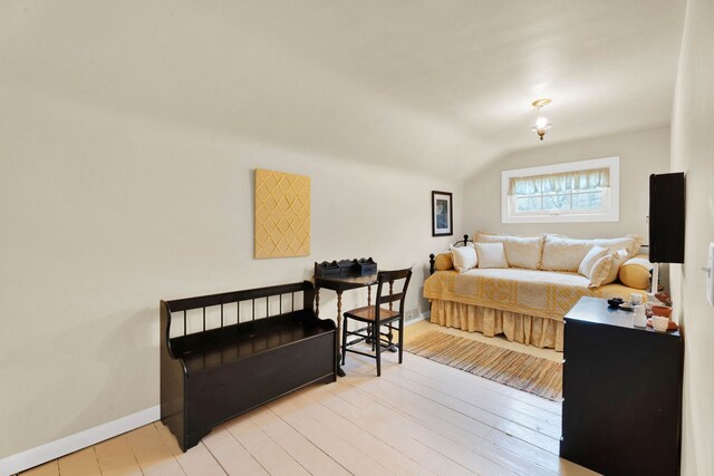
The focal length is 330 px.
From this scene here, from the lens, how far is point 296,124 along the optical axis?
2668 mm

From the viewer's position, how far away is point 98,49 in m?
1.67

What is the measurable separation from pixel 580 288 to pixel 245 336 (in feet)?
10.3

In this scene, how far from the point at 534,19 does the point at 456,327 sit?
10.7ft

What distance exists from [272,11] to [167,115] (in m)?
0.99

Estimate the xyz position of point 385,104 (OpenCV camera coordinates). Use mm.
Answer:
(240, -1131, 2814)

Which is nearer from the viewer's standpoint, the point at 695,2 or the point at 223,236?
the point at 695,2

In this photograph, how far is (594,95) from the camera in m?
2.84

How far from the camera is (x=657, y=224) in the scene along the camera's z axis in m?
1.47

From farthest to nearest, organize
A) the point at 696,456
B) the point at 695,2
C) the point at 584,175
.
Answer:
the point at 584,175, the point at 695,2, the point at 696,456

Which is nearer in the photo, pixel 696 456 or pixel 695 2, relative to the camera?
pixel 696 456

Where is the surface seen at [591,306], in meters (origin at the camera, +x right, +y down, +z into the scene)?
(1.43, 0.41, 2.02)

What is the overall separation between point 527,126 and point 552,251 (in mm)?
1574

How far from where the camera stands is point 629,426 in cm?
161

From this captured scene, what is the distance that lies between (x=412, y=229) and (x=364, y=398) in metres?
2.33

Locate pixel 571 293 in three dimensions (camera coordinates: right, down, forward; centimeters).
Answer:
(212, 55, 329)

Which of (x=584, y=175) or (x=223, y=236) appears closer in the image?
(x=223, y=236)

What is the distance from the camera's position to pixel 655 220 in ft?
4.83

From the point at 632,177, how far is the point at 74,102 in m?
5.23

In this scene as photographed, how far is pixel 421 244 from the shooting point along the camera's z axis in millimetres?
4449

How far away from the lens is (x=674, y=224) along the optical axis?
1.43 metres

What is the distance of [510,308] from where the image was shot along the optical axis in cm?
364

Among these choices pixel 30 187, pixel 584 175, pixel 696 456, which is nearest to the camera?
pixel 696 456
